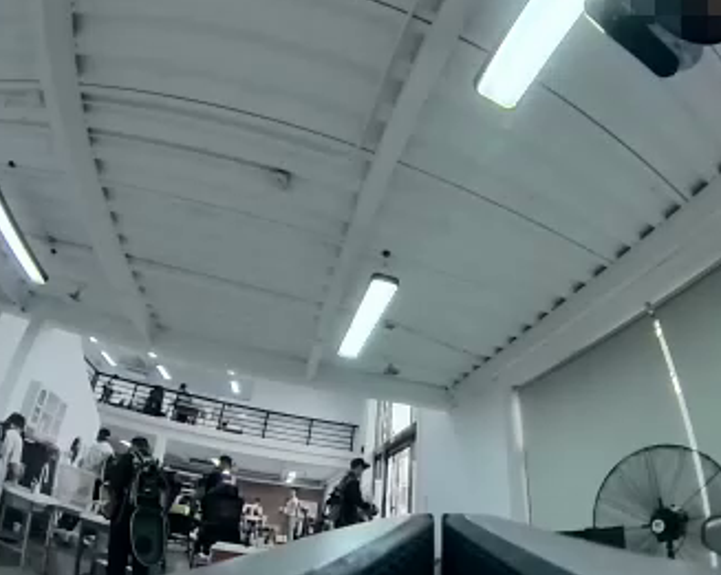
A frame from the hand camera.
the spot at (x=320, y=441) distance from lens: 6.19 metres
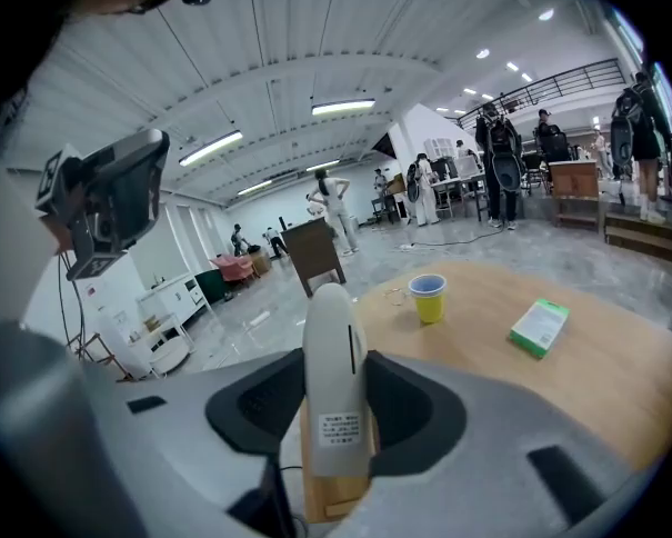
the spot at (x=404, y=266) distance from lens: 1.76 metres
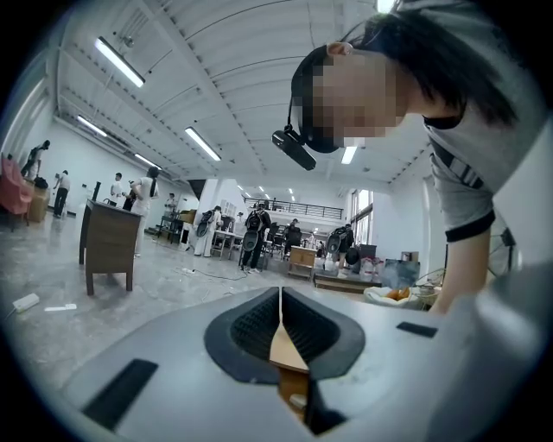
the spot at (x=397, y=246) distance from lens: 2.54 metres
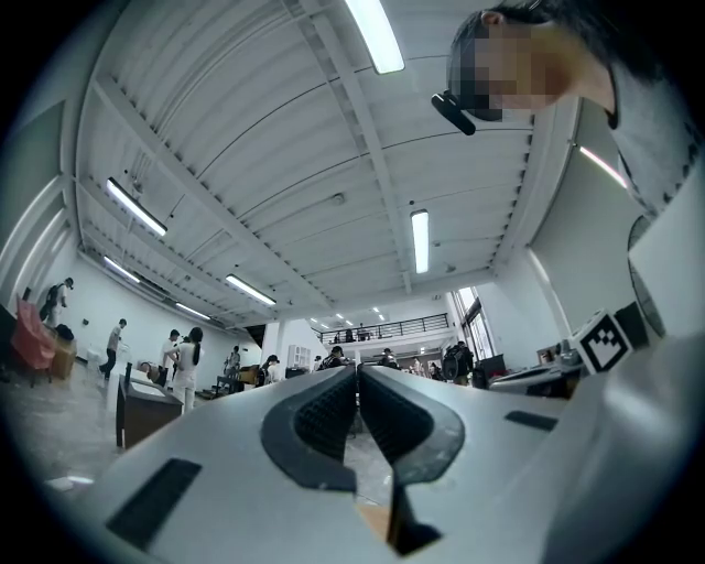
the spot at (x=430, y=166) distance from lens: 1.45 metres
